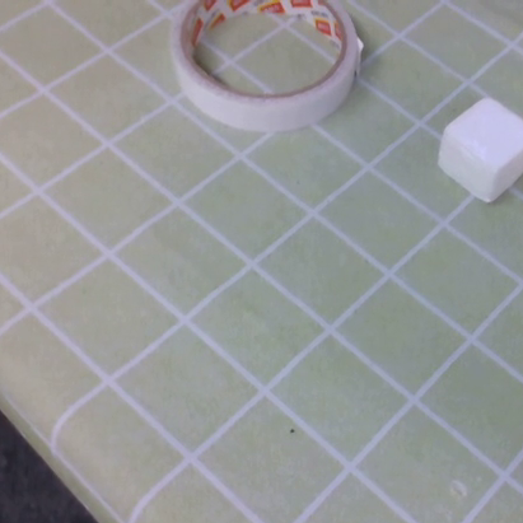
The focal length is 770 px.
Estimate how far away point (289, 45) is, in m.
0.429
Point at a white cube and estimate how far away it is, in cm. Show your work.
Pixel: (486, 145)
Edge pixels: (459, 182), (514, 113)
Size in pixels = √((514 − 459)² + (182 − 113)²) = 88 px
Real size ≈ 4.2 cm
Depth = focal length × real size / size in pixels = 770 × 4.2 / 88 = 36.8 cm
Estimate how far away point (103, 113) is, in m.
0.397
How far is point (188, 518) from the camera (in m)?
0.300
